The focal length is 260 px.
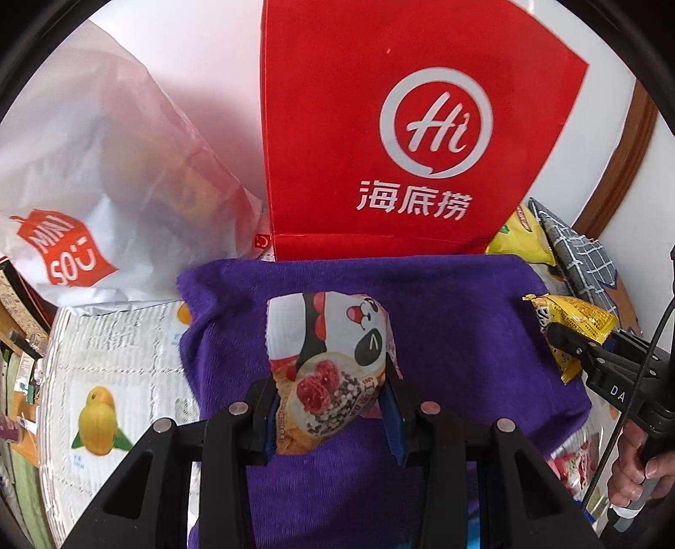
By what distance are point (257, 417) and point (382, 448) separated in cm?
12.3

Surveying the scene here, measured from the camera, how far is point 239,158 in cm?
23.7

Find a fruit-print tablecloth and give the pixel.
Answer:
(110, 363)

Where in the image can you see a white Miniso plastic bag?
[93, 178]

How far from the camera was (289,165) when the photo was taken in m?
0.15

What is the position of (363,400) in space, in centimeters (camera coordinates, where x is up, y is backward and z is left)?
(-3.8, -8.6, -1.1)

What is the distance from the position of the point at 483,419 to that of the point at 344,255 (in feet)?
0.61

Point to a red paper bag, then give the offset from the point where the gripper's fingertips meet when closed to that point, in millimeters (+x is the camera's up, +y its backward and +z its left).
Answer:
(401, 127), offset (141, -6, -43)

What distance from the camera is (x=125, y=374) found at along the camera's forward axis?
163 millimetres

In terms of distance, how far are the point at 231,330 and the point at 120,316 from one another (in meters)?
0.14

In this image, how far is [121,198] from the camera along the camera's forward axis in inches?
4.04

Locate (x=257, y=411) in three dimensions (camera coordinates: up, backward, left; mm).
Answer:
(-38, -76, 25)

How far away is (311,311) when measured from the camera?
9.0cm

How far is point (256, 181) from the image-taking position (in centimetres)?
26.1

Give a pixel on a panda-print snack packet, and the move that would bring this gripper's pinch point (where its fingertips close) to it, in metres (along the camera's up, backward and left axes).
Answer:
(329, 359), offset (0.013, 0.047, 0.001)

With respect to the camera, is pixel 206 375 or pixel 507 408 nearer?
pixel 206 375

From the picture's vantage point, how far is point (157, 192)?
125 mm

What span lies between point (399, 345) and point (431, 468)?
159 millimetres

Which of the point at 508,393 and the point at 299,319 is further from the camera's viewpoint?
the point at 508,393

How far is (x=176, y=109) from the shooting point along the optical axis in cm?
13.2

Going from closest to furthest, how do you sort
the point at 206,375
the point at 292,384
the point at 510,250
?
the point at 292,384, the point at 206,375, the point at 510,250

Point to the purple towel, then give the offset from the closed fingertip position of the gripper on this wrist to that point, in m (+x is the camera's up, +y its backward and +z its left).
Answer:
[456, 330], offset (0.001, -0.090, -0.114)
